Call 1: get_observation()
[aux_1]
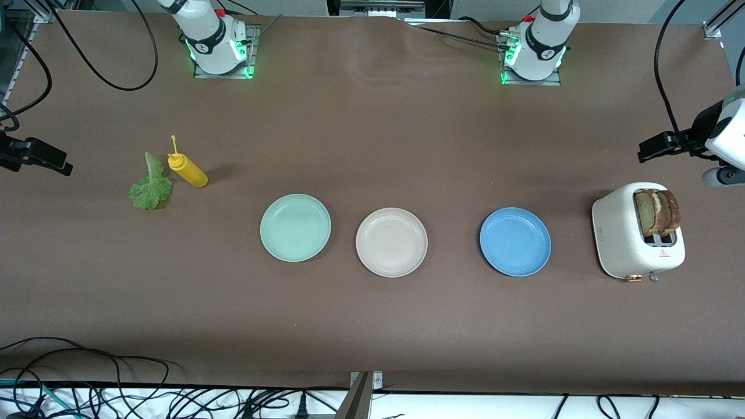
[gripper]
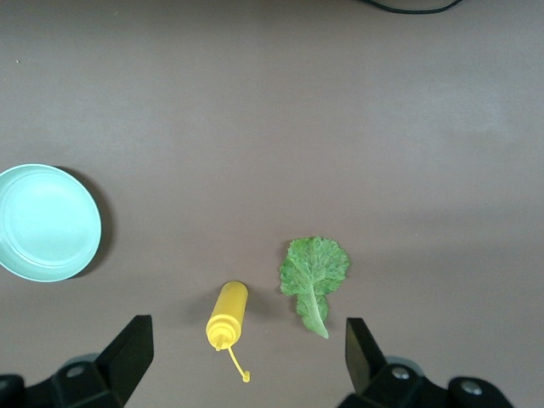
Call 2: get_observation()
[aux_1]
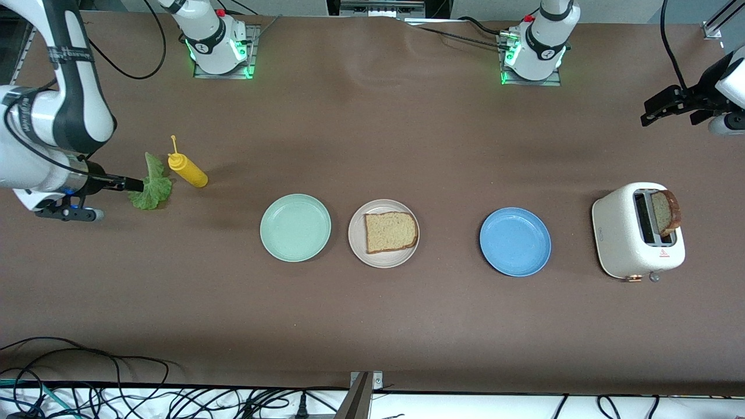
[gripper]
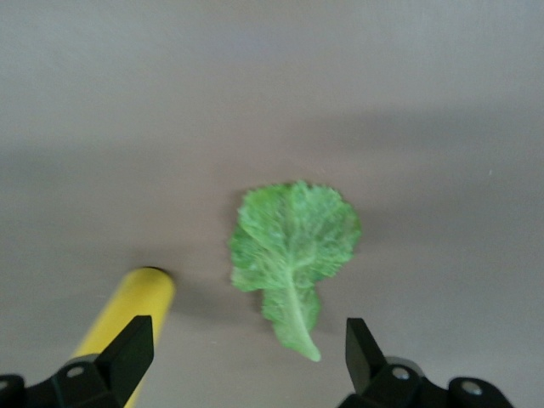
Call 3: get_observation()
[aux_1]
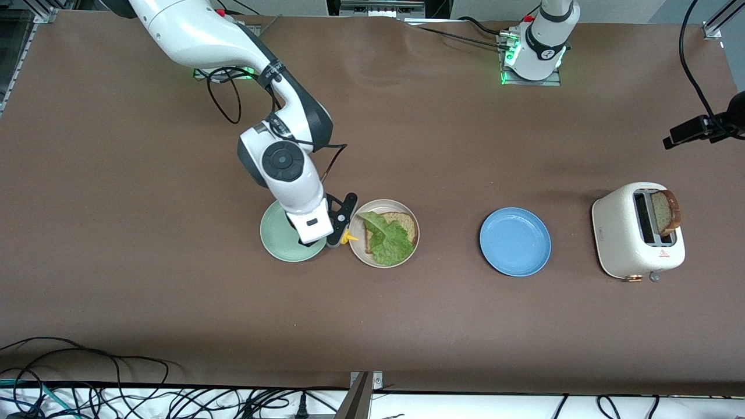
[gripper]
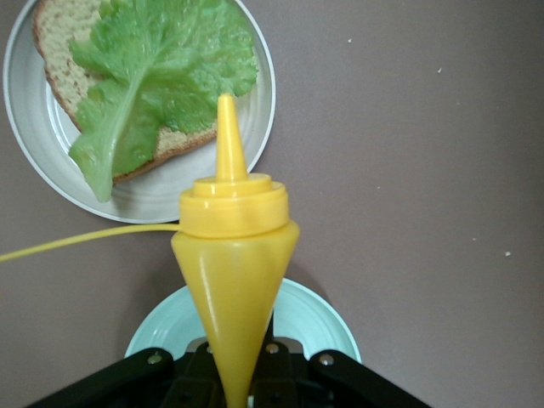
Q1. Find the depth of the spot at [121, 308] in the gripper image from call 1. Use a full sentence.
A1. The camera is separated from the spot at [121, 308] in the gripper image from call 1 by 584mm.

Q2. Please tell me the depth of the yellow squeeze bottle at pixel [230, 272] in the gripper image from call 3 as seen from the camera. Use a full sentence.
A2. The distance between the lens and the yellow squeeze bottle at pixel [230, 272] in the gripper image from call 3 is 103mm.

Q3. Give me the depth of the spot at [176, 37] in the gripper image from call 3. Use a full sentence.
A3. The photo places the spot at [176, 37] in the gripper image from call 3 at a depth of 228mm.

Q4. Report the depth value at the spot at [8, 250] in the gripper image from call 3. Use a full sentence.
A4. The spot at [8, 250] in the gripper image from call 3 has a depth from the camera of 273mm.

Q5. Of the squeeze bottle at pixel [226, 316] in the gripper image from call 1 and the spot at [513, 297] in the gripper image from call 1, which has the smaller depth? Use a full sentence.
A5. Between the squeeze bottle at pixel [226, 316] in the gripper image from call 1 and the spot at [513, 297] in the gripper image from call 1, the one more in the foreground is the squeeze bottle at pixel [226, 316] in the gripper image from call 1.

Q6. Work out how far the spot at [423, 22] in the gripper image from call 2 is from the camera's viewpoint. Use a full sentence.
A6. The z-distance from the camera to the spot at [423, 22] in the gripper image from call 2 is 244mm.

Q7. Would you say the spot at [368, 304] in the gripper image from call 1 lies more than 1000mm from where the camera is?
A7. no

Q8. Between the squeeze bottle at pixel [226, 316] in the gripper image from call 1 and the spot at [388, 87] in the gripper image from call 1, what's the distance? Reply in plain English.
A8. Straight-line distance, the squeeze bottle at pixel [226, 316] in the gripper image from call 1 to the spot at [388, 87] in the gripper image from call 1: 432mm.

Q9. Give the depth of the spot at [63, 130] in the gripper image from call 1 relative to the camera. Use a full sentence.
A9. From the lens, the spot at [63, 130] in the gripper image from call 1 is about 541mm away.

